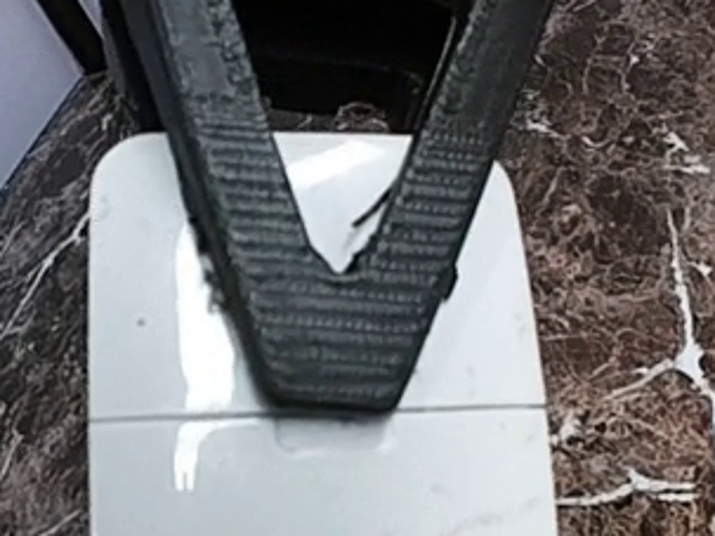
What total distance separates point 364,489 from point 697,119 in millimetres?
456

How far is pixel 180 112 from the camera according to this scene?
0.282 ft

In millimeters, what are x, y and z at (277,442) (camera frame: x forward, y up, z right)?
(85, -19, -8)

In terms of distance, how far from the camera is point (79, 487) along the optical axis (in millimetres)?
425

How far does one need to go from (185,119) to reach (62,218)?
1.975 ft

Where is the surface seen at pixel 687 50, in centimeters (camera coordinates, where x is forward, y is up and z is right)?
(52.2, 15.0, 23.2)

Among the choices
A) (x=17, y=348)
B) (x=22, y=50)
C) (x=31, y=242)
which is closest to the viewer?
(x=17, y=348)

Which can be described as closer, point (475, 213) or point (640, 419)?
point (475, 213)

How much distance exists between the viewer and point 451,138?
9.3 centimetres

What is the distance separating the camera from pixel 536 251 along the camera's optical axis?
440mm

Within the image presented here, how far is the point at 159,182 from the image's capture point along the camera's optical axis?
0.093 meters

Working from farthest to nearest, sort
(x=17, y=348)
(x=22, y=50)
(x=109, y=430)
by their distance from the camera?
1. (x=22, y=50)
2. (x=17, y=348)
3. (x=109, y=430)

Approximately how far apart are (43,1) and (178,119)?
2.903 ft

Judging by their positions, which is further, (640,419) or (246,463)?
(640,419)

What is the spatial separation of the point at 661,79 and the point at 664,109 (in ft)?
0.110

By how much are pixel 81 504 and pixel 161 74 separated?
0.383 meters

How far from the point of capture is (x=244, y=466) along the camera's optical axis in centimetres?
8.3

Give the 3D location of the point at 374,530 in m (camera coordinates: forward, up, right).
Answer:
(0.083, -0.028, 0.002)

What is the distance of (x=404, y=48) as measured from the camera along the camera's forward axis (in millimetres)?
130

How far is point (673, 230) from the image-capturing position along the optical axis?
418mm

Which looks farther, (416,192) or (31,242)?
(31,242)

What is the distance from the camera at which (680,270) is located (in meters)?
0.397

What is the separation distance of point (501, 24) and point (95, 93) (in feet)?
2.574
